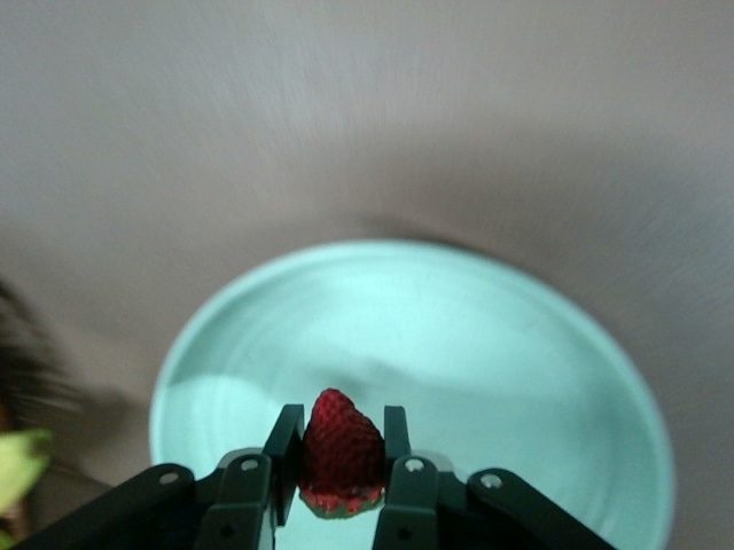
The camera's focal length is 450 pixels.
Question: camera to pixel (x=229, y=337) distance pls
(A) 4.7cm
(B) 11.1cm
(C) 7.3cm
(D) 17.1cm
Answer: (D)

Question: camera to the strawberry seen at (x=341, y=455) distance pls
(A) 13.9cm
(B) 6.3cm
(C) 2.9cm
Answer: (A)

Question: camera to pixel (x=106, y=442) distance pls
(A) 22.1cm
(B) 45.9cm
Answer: (A)

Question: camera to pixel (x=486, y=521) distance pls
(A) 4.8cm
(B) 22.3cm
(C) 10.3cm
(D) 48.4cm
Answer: (C)

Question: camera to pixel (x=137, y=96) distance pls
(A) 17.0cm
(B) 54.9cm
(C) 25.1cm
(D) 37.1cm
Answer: (A)

